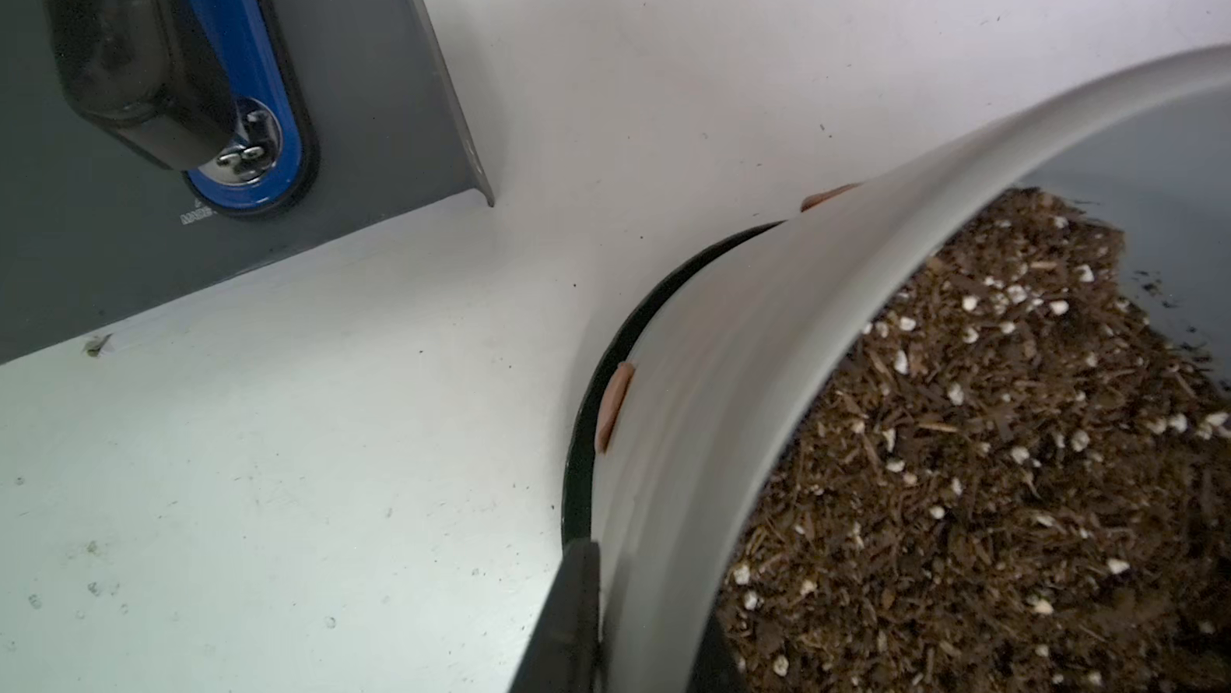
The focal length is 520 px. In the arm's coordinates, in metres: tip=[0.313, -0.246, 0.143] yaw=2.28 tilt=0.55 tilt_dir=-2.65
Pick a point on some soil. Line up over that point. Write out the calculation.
Soil: pixel (1010, 559)
Going straight down, the gripper lands at: (630, 565)
Offset right in the picture ≈ 0.095 m
Offset up in the picture ≈ -0.013 m
Picture right, in the arm's axes = (cos(yaw), sin(yaw)) = (cos(2.28), sin(2.28)) = (-0.651, 0.759)
Picture up, in the arm's axes = (-sin(yaw), cos(yaw)) = (-0.759, -0.651)
Move = offset right × picture right + offset up × picture up = 0.095 × (-0.651, 0.759) + (-0.013) × (-0.759, -0.651) = (-0.052, 0.081) m
Target = tip + move = (0.313, -0.246) + (-0.052, 0.081) = (0.261, -0.165) m
Length of the move = √((-0.052)² + 0.081²) = 0.096 m
Lined up before moving (within 0.02 m)? 0.096 ≥ 0.02, so no
